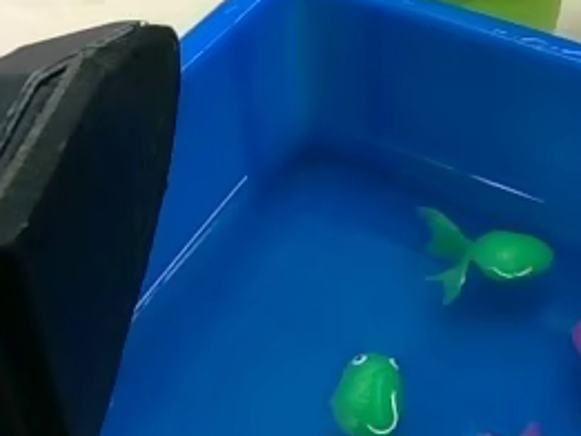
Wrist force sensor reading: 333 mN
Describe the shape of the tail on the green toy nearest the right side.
The tail is forked, splitting into two pointed lobes.
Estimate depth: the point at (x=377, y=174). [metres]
0.30 metres.
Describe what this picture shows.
A black gripper part is seen at the left beside a blue bin that holds two green toy fish, with bits of pink or purple objects at the edge of the view.
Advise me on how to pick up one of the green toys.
Grip it gently around the middle of its body, keeping clear of the thin tail and the bin's walls.
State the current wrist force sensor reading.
The wrist force sensor reads 333 mN.
